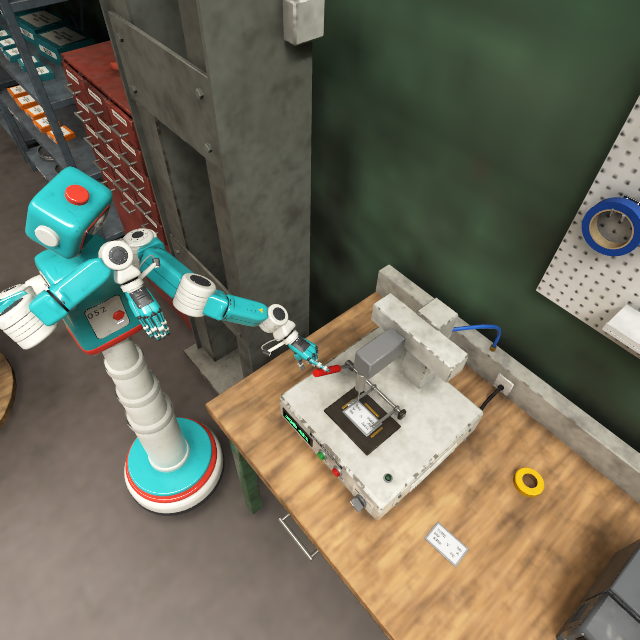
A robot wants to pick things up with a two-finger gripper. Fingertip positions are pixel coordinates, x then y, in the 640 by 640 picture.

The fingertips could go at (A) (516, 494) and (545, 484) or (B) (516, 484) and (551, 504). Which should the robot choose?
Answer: A

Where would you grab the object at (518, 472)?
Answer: [[512, 470], [542, 496]]

